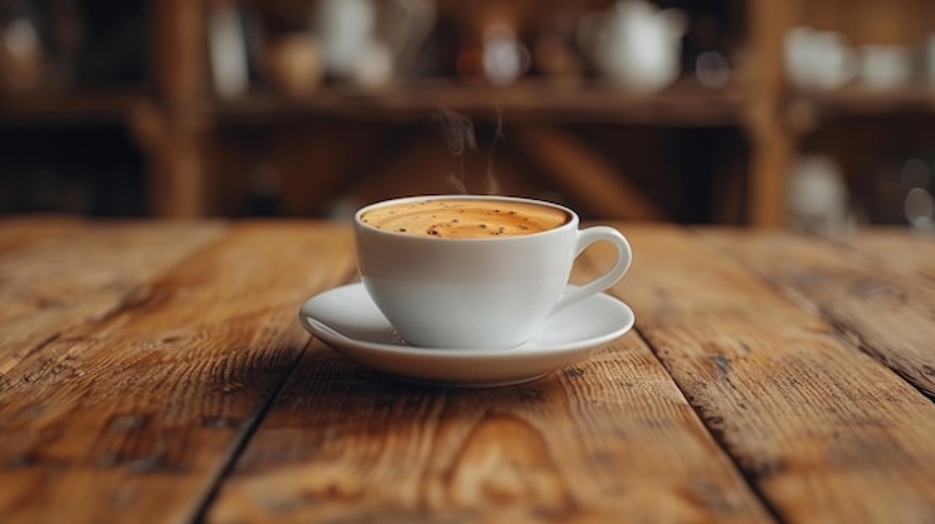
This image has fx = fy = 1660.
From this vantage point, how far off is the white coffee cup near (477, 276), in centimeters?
~72.6 centimeters.
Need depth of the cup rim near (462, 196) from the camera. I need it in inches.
~31.2 inches.
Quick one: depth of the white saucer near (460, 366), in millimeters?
~697 millimeters.
